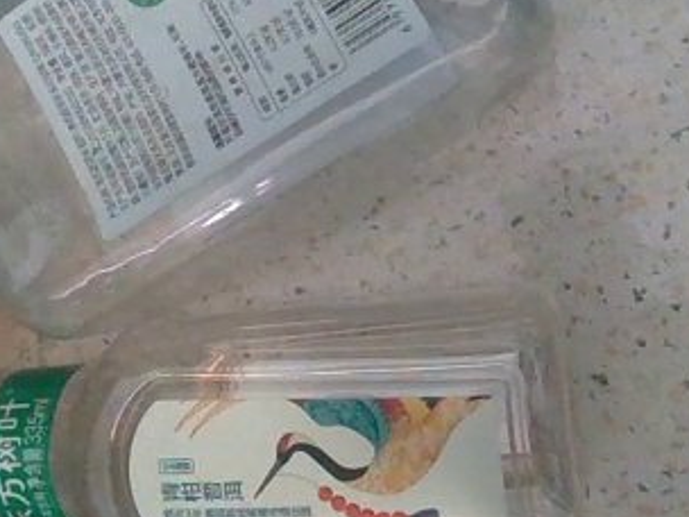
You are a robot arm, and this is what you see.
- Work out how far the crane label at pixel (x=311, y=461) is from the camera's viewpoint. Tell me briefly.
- Somewhere near 17.7 cm.
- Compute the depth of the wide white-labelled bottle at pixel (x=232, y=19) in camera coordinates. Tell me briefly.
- 18.9 cm or so.
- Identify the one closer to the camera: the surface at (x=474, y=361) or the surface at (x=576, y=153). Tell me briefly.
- The surface at (x=474, y=361), it seems.
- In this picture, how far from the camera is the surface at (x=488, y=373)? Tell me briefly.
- The camera is 17.0 cm from the surface at (x=488, y=373).
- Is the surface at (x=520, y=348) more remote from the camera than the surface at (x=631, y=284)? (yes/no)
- no
